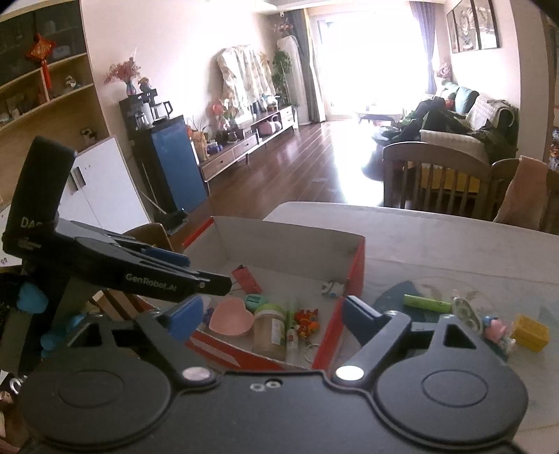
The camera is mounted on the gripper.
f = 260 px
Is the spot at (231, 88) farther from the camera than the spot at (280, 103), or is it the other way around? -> The spot at (280, 103).
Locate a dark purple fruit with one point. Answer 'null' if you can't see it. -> null
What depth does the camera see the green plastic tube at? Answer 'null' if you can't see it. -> 35 cm.
